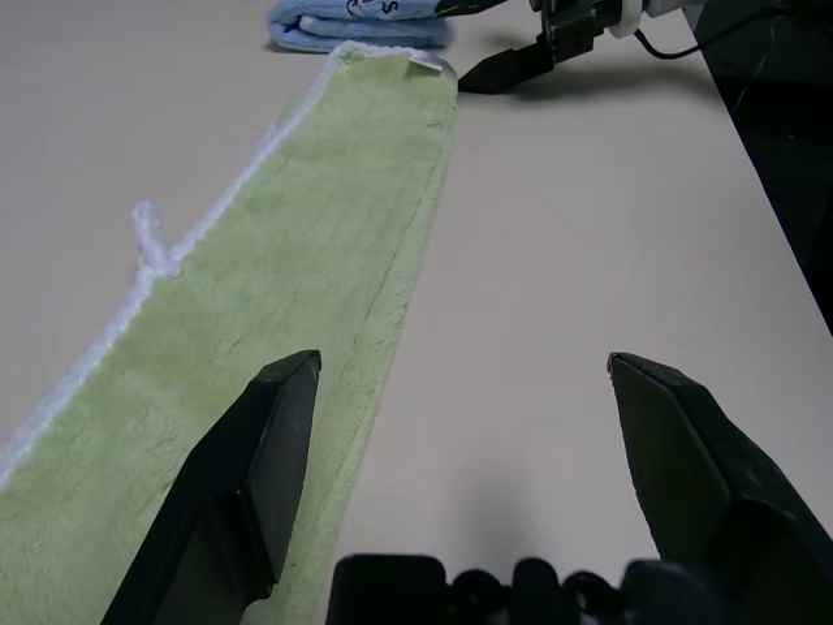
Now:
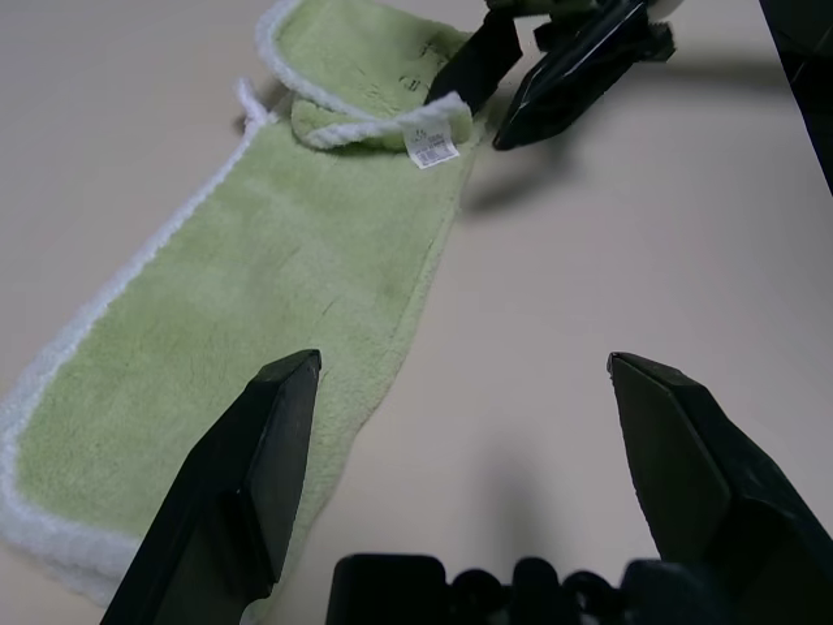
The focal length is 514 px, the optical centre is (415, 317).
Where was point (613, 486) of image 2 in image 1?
hidden
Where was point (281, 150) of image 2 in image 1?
[232, 240]
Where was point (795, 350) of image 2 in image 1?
[759, 425]
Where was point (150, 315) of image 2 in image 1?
[92, 436]
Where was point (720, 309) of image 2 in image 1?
hidden
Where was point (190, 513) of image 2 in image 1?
on the gripper
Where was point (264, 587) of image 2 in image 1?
on the gripper
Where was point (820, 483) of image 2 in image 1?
hidden
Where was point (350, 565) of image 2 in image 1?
on the gripper
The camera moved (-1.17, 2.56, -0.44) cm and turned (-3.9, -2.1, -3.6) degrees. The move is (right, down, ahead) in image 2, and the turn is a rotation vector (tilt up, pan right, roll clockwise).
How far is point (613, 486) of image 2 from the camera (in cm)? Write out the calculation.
Match in image 1: hidden, so can't triangulate
Depth ≈ 17.4 cm
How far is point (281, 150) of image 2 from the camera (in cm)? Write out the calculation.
Match in image 1: (232, 240)
Lens distortion: small
Without the rotation = (232, 240) rotated by (3.9, 2.1, 3.6) degrees = (257, 194)
Shift in y = 194 − 150 = 44 px
Pixels from centre = 194 − 317 = -123 px
Depth = (focal length × move down − pixels from centre × move ahead) ÷ shift = (514 × 2.56 − (-123) × (-0.44)) ÷ 44 = (1315.84 − 54.12) ÷ 44 = 1261.72 ÷ 44 = 28.7 cm
